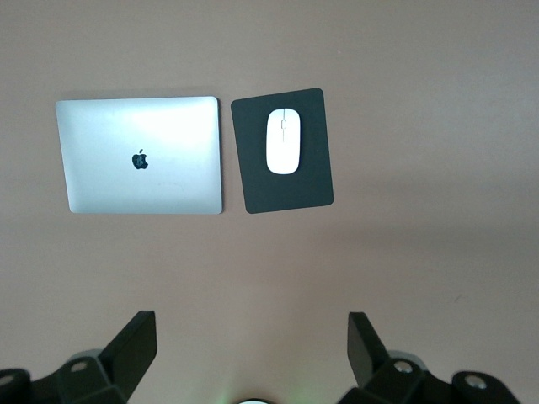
### Would you say the silver laptop is wider than 9 cm?
yep

### What width must the gripper clear to close on the mouse? Tell me briefly.
5.9 cm

### Please, the length of the mouse? Tell me briefly.
I make the mouse about 11.3 cm.

### Need the silver laptop's length. Tell me briefly.
My estimate is 30.0 cm.

